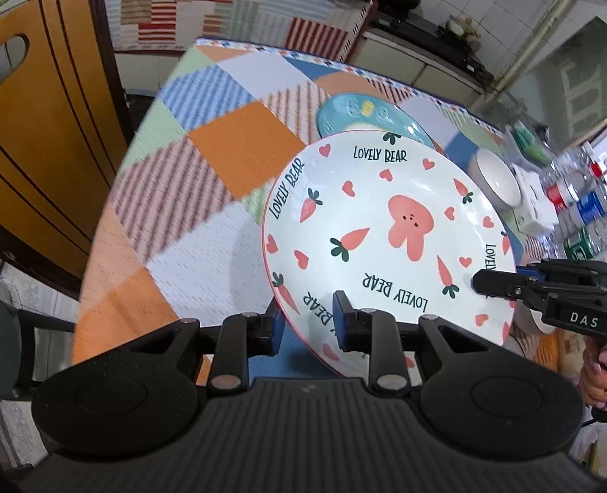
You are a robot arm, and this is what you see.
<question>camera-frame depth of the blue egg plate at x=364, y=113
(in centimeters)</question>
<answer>Approximately 41.6cm.</answer>
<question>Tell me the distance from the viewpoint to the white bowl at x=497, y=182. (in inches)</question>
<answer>Depth: 16.7in.</answer>
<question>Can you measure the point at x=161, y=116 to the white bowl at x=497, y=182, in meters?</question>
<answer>I'd say 0.557m.</answer>
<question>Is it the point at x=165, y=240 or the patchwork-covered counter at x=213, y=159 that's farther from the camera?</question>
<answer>The patchwork-covered counter at x=213, y=159 is more distant.</answer>
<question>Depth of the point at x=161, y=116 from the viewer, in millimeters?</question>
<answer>Estimated at 323mm.</answer>
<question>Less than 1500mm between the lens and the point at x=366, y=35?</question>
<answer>Yes</answer>
